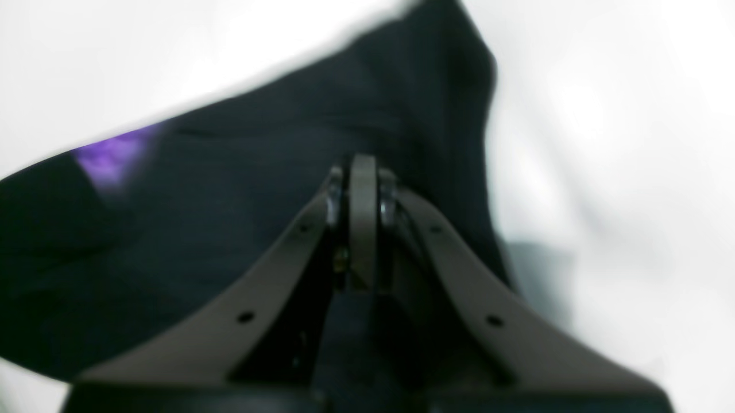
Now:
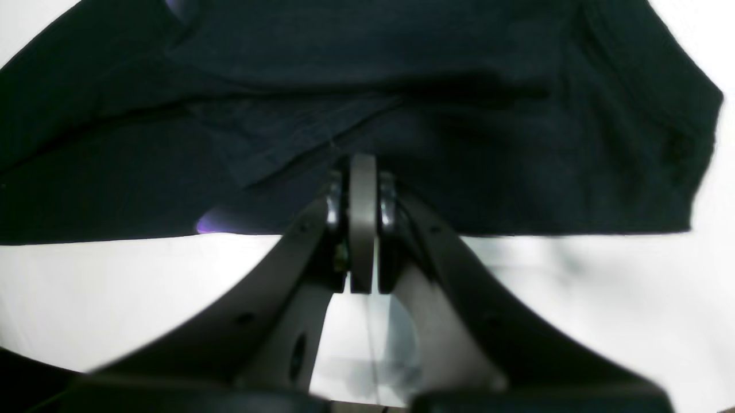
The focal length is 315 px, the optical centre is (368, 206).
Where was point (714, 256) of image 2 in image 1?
out of view
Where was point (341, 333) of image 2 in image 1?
out of view
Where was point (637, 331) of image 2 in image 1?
out of view
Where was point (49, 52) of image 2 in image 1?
out of view
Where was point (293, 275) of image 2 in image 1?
on the gripper
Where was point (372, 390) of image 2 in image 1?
out of view
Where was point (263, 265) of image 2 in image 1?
on the gripper
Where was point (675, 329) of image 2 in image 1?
out of view
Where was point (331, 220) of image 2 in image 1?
on the gripper
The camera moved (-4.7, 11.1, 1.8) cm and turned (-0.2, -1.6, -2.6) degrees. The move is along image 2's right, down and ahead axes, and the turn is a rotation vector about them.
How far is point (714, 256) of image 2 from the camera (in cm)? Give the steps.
Same point in image 1: out of view, so can't triangulate
Depth by eye ~ 12.8 cm
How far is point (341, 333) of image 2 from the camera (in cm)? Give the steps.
Same point in image 1: out of view, so can't triangulate
Depth by eye ~ 18.7 cm
